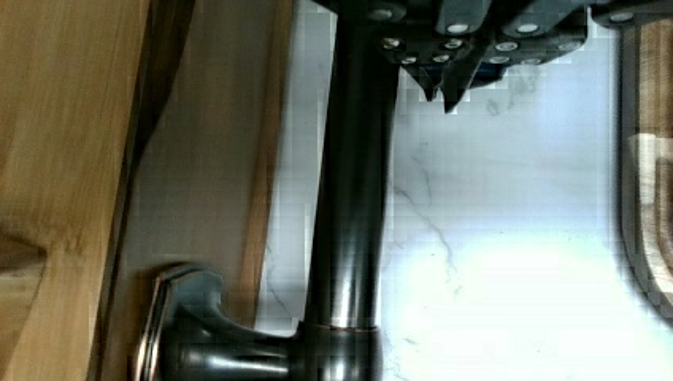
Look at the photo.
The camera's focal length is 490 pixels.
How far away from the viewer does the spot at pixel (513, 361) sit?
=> 0.227 meters.
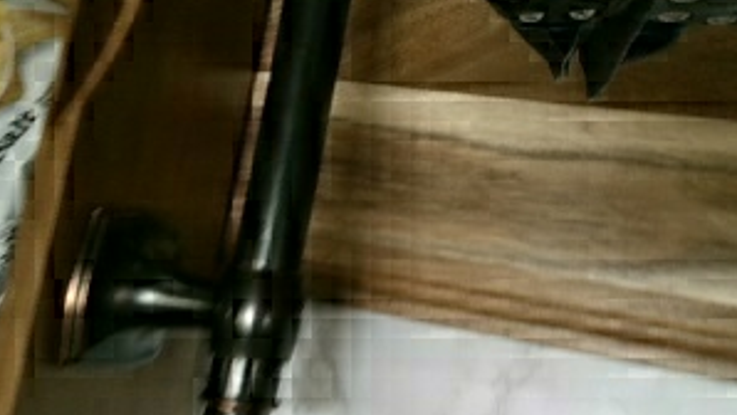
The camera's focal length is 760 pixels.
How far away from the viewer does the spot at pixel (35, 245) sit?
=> 0.228 meters.
